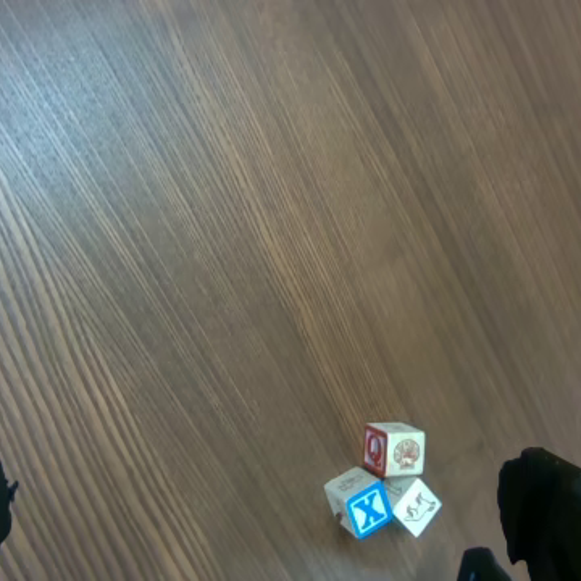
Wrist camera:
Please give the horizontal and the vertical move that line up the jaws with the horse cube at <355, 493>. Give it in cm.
right 6.2 centimeters, then down 19.7 centimeters
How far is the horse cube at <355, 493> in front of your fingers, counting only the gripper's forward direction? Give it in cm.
about 17.9 centimeters
